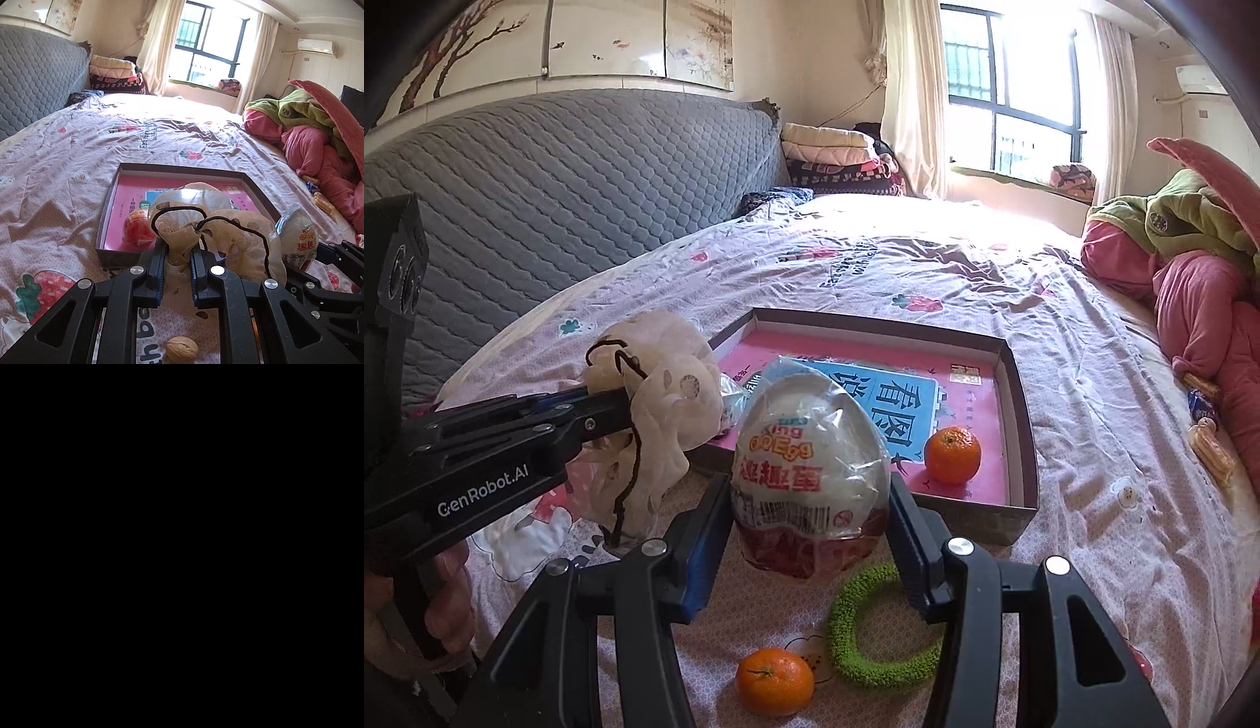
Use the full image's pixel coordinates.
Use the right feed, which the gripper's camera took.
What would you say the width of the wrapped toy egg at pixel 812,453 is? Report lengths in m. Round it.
0.05 m
